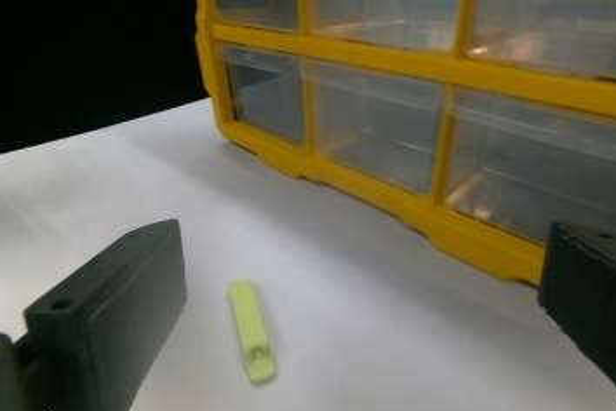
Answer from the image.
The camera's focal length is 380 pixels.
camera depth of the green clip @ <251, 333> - 19.1 centimetres
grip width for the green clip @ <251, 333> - 1.4 centimetres
